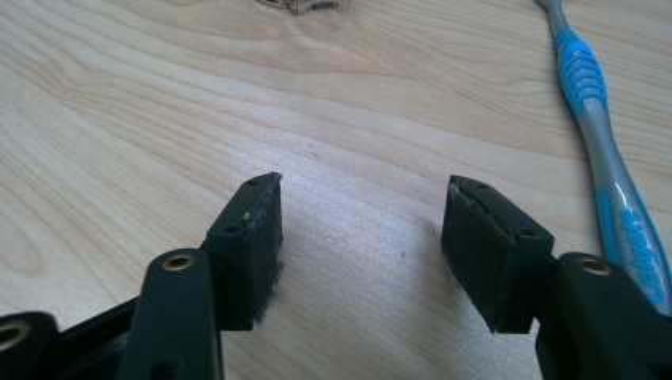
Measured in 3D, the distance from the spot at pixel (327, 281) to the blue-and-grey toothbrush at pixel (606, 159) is 10.0cm.
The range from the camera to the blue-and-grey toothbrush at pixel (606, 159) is 11.3cm.
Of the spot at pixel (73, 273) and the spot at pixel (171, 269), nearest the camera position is the spot at pixel (171, 269).
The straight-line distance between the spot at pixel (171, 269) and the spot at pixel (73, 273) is 6.4cm.
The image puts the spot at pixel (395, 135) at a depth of 12.9cm.
